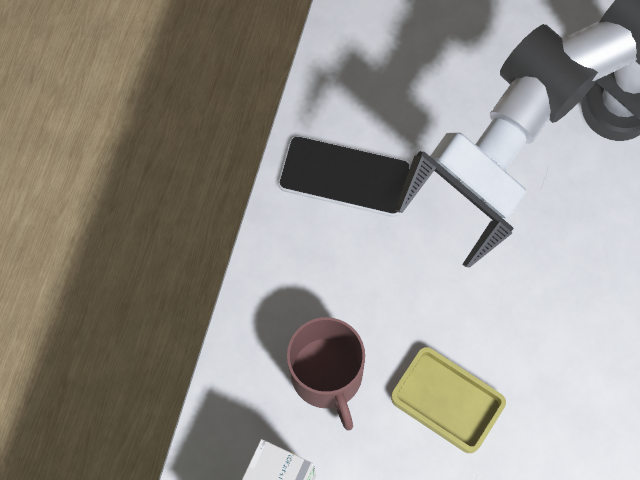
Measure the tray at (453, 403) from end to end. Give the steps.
Actual size ≈ 11.5 cm
Edge pixels: (406, 372), (491, 428)
Size in the image = sqrt((491 - 406)^2 + (428 - 372)^2) = 102 px
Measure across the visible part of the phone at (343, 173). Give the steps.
Actual size ≈ 7.5 cm
Edge pixels: (337, 203), (350, 147)
Size in the image = sqrt((350 - 337)^2 + (203 - 147)^2) = 57 px
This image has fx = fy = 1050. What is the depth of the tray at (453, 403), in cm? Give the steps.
Distance = focal length * actual size / size in the image = 1050 * 11.5 / 102 = 118.4 cm
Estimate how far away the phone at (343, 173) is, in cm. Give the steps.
Distance = focal length * actual size / size in the image = 1050 * 7.5 / 57 = 138.2 cm
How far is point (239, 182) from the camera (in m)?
1.973
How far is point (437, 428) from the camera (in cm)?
120.2
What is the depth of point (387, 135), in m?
1.338
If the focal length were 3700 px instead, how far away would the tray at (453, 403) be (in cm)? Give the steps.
Distance = focal length * actual size / size in the image = 3700 * 11.5 / 102 = 417.2 cm
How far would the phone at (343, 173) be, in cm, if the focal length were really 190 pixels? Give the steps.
Distance = focal length * actual size / size in the image = 190 * 7.5 / 57 = 25.0 cm
